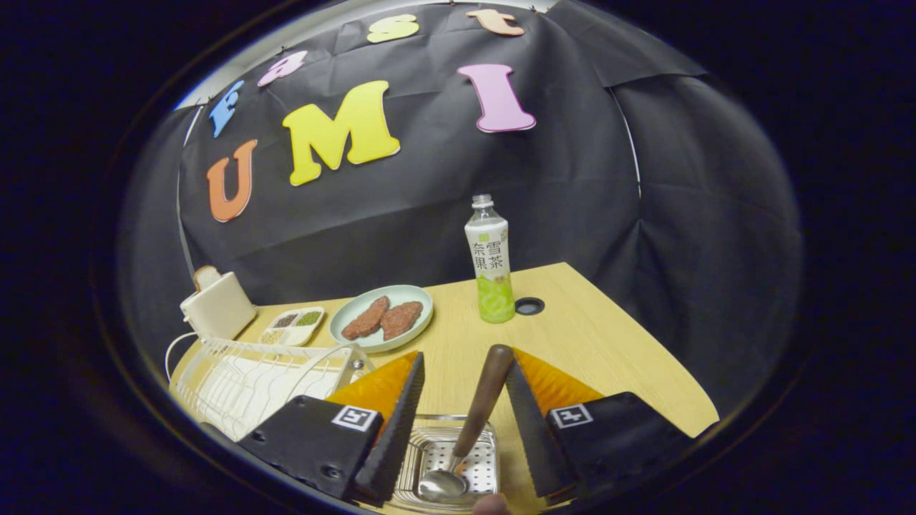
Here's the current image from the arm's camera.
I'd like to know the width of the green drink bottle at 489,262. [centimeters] ~4.9 cm
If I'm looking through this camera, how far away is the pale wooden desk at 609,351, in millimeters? ~229 mm
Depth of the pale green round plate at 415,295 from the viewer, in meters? ~0.460 m
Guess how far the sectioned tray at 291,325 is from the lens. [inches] ~15.0 in
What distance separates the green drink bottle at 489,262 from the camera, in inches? ~12.1 in
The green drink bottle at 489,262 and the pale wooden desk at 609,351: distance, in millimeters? ~214 mm
